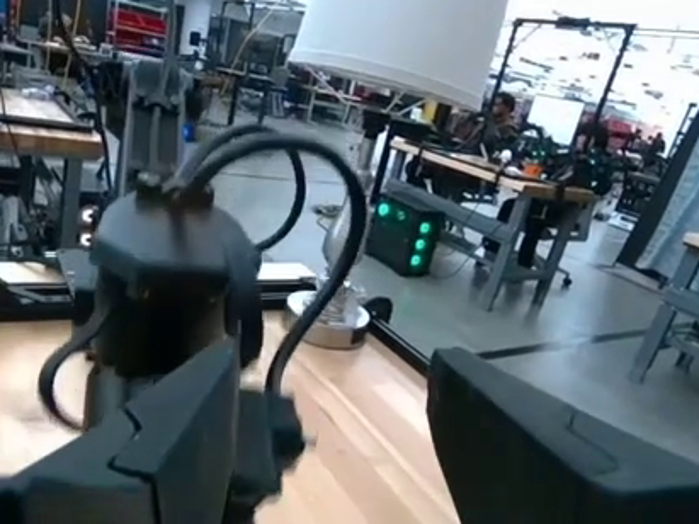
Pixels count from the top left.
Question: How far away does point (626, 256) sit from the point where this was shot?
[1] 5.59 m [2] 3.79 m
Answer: 1

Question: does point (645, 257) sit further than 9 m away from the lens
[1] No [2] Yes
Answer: 1

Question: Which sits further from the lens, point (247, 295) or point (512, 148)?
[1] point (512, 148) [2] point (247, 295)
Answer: 1

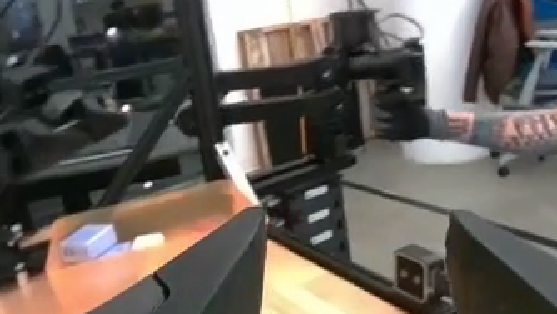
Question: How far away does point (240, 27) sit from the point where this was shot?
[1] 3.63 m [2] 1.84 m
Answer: 1

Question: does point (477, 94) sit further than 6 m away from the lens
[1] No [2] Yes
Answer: 1

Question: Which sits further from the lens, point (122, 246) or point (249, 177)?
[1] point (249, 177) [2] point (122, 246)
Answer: 1

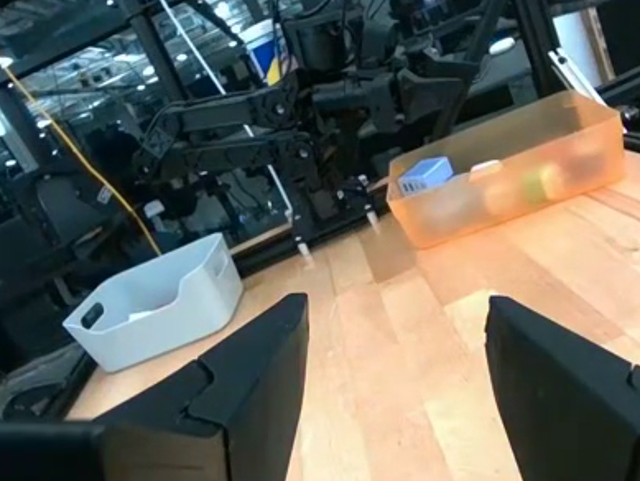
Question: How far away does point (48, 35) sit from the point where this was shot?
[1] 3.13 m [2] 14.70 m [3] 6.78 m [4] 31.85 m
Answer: 1

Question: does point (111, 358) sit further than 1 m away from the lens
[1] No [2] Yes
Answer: 1

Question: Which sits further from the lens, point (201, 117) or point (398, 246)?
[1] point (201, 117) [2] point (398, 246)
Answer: 1

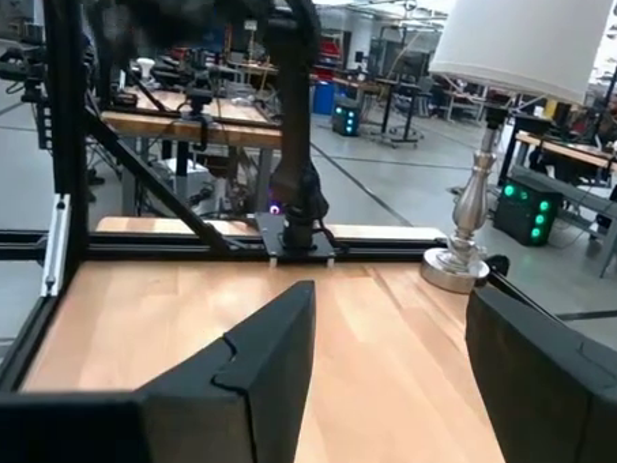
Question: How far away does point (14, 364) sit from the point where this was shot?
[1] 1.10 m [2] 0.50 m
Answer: 2

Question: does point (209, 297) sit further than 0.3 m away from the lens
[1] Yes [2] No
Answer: 1

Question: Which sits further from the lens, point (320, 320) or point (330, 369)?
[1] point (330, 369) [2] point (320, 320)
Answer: 2

